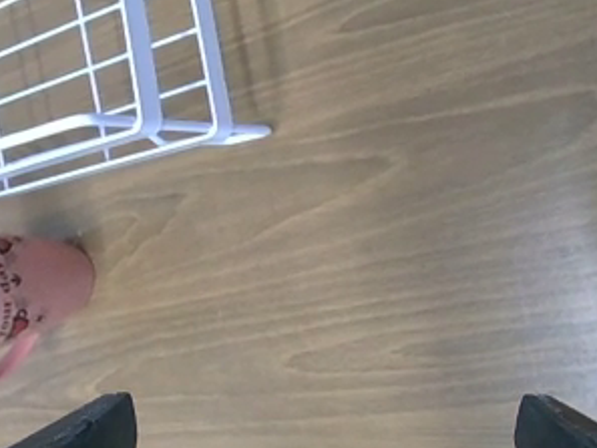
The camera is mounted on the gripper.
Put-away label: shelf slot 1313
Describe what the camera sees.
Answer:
The camera looks down on a brown wood-grain surface that is mostly bare. Part of a white wire rack is at the upper left, with a pink cup-like item with printed markings below it at the left edge. Two dark gripper tips show at the bottom corners.
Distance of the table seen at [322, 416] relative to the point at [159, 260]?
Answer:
0.138 metres
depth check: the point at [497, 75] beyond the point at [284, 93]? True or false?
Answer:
False
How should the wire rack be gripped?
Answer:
Close gently on one of its wires.
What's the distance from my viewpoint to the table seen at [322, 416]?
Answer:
0.427 metres
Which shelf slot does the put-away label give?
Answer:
The label gives shelf slot 1313.
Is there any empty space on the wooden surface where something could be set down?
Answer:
Yes, much of the wooden surface is clear.
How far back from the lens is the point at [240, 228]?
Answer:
0.447 metres
